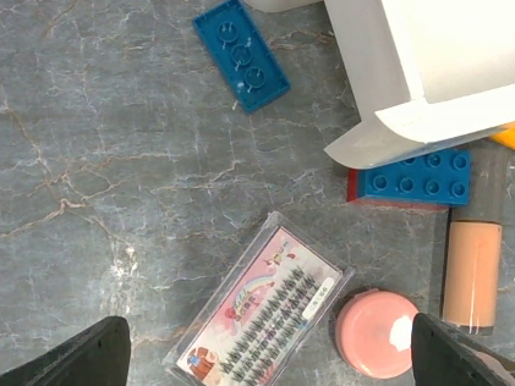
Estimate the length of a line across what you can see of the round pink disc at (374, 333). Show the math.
Actual span ≈ 5.3 cm
Edges: (369, 375), (381, 291)
Span in pixels = √((381 − 369)² + (375 − 291)²) = 85 px
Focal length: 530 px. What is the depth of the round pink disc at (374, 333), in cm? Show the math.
Depth = focal length × actual span / span in pixels = 530 × 5.3 / 85 = 33.0 cm
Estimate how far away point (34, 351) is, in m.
0.315
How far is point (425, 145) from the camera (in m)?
0.206
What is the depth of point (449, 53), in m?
0.260
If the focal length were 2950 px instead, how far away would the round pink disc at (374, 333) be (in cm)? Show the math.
Depth = focal length × actual span / span in pixels = 2950 × 5.3 / 85 = 183.9 cm
